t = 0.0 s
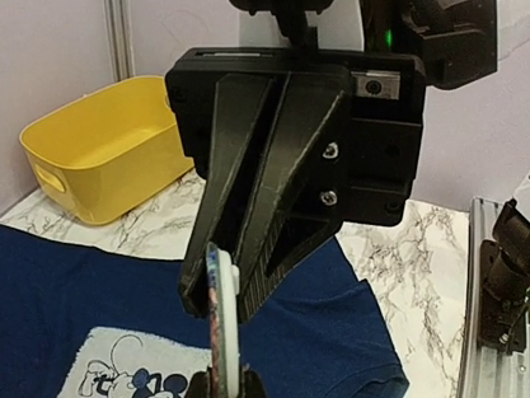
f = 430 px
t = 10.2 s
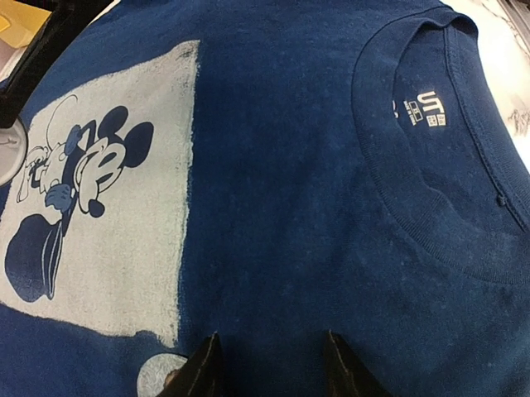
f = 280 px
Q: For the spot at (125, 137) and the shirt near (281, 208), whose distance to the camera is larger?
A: spot at (125, 137)
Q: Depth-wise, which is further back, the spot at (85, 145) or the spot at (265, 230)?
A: spot at (85, 145)
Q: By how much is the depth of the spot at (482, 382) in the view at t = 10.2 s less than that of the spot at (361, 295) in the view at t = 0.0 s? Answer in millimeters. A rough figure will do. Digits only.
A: 446
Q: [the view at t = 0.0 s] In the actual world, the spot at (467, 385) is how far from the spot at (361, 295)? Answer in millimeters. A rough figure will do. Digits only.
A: 174
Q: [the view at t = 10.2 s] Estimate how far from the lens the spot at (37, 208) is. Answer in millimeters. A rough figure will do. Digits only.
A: 147
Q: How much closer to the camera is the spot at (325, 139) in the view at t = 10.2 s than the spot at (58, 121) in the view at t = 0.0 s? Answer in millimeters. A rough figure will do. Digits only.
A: 549
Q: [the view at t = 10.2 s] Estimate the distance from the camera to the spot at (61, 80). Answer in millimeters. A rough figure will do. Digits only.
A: 197
